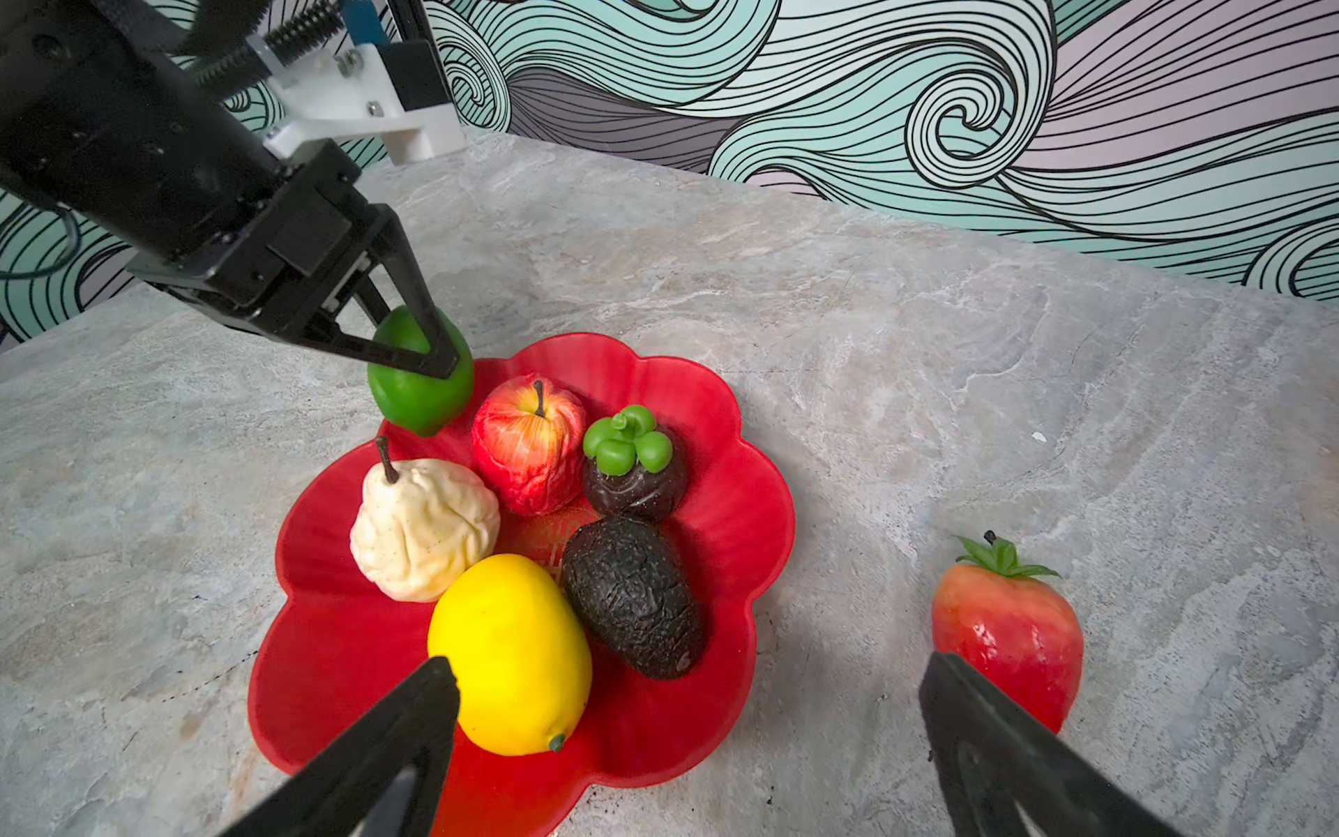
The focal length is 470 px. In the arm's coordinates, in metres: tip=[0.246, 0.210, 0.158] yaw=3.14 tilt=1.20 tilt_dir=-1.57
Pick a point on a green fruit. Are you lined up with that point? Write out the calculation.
Green fruit: at (420, 402)
Spot straight below the gripper: (689, 763)
Gap right in the picture ≈ -0.142 m
Gap up in the picture ≈ 0.148 m
Picture right, in the arm's axes = (cos(yaw), sin(yaw)) = (cos(3.14), sin(3.14)) = (-1.000, 0.002)
Picture up, in the arm's axes = (-sin(yaw), cos(yaw)) = (-0.002, -1.000)
Move = gap right × picture right + gap up × picture up = -0.142 × (-1.000, 0.002) + 0.148 × (-0.002, -1.000) = (0.142, -0.148) m
Goal = tip + move = (0.246, 0.210) + (0.142, -0.148) = (0.388, 0.062) m
Distance to move = √(0.142² + (-0.148)²) = 0.205 m
Lined up (within 0.02 m)? 0.205 ≥ 0.02, so no
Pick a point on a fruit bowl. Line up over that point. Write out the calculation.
Fruit bowl: at (346, 640)
Spot straight below the gripper: (689, 763)
Gap right in the picture ≈ -0.161 m
Gap up in the picture ≈ 0.049 m
Picture right, in the arm's axes = (cos(yaw), sin(yaw)) = (cos(3.14), sin(3.14)) = (-1.000, 0.002)
Picture up, in the arm's axes = (-sin(yaw), cos(yaw)) = (-0.002, -1.000)
Move = gap right × picture right + gap up × picture up = -0.161 × (-1.000, 0.002) + 0.049 × (-0.002, -1.000) = (0.161, -0.049) m
Goal = tip + move = (0.246, 0.210) + (0.161, -0.049) = (0.407, 0.161) m
Distance to move = √(0.161² + (-0.049)²) = 0.168 m
Lined up before moving (within 0.02 m)? 0.168 ≥ 0.02, so no
